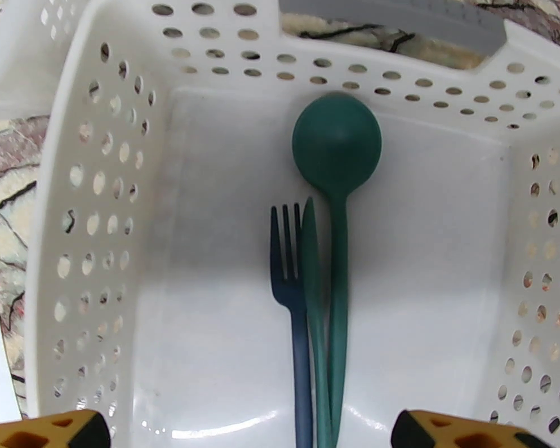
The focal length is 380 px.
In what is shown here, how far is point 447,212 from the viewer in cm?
17.7

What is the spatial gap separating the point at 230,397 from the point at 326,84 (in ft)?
0.514

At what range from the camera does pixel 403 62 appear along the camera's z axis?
0.133 meters

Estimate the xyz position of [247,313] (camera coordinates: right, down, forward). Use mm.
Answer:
(-15, 42, 176)

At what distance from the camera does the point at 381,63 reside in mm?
135

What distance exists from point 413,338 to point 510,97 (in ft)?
0.405

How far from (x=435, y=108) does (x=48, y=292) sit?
6.98 inches

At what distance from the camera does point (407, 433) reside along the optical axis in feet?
0.266

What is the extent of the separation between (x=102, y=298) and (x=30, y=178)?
0.096 metres

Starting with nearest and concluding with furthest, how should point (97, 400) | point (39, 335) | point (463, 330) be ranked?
1. point (39, 335)
2. point (97, 400)
3. point (463, 330)

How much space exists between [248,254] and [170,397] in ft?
0.281

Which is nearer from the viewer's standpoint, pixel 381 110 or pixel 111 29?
pixel 111 29

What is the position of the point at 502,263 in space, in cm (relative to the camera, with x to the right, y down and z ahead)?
(11.9, 2.1, 17.5)

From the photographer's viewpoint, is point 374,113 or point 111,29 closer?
point 111,29

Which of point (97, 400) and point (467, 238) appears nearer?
point (97, 400)

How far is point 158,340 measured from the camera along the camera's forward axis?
0.579 ft

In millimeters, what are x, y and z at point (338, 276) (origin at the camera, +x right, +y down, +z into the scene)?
(27, 24, 171)

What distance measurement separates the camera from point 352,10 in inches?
4.13

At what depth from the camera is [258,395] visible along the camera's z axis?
17.5 cm

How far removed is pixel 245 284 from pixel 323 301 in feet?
0.123

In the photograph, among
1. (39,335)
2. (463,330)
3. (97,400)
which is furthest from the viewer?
(463,330)

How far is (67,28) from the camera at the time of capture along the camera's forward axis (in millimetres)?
131

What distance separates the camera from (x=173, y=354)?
0.577 ft
